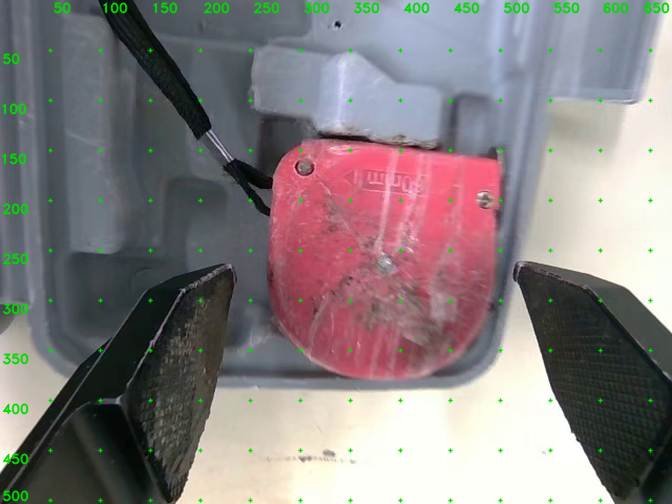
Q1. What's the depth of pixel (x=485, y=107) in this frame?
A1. 11.0 cm.

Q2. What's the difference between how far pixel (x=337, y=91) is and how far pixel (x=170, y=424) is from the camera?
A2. 3.4 cm.

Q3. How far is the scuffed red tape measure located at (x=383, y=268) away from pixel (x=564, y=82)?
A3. 6.8 cm.

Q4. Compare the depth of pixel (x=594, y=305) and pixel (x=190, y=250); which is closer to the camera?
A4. Pixel (x=594, y=305).

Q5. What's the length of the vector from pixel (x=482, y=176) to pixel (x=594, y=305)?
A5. 3.9 cm.

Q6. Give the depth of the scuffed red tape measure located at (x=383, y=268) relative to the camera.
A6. 9.3 cm.

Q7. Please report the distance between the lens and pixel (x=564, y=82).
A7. 10.5 cm.

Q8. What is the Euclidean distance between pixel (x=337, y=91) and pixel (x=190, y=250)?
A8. 5.5 cm.

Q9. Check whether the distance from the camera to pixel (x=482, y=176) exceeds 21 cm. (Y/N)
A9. N.

